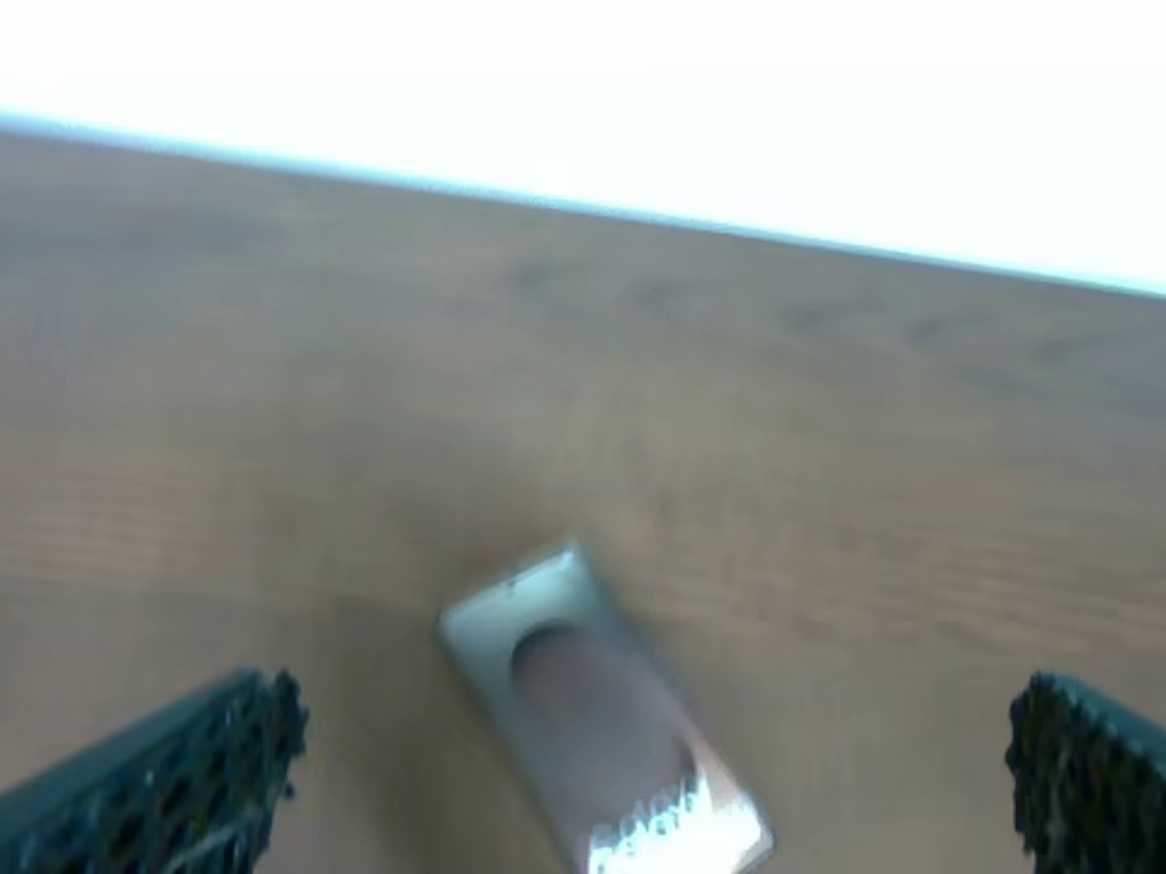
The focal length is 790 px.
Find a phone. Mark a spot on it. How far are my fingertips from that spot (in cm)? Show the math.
Where the fingertips would meet: at (650, 717), depth ≈ 9.5 cm
Phone: at (647, 804), depth ≈ 31.9 cm
Ahead = object depth - fingertip depth = 31.9 - 9.5 = 22.4 cm
Right of the fingertips ≈ -0.4 cm
Down from the fingertips ≈ 11.5 cm
Straight-line distance = sqrt(ahead^2 + right^2 + down^2) = sqrt(22.4^2 + (-0.4)^2 + 11.5^2) = 25.2 cm
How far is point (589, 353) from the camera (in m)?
0.496
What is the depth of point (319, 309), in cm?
47.1
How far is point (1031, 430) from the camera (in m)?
0.537
